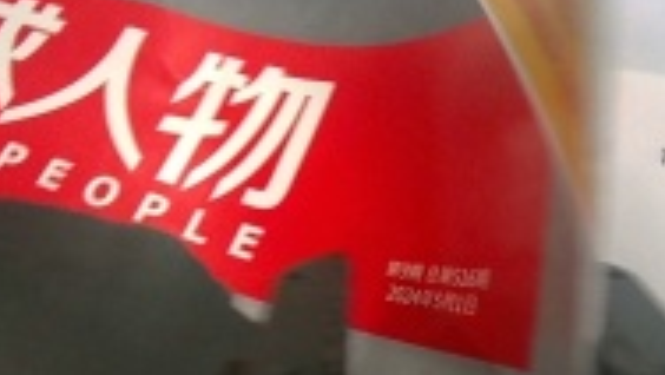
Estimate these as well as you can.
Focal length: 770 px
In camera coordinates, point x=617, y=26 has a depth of 15.0 cm.
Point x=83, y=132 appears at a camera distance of 15.1 cm.
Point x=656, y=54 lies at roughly 14.6 cm from the camera.
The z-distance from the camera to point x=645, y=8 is 15.2 cm.
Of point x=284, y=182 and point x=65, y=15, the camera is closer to point x=284, y=182.
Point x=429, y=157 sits 14.0 cm from the camera.
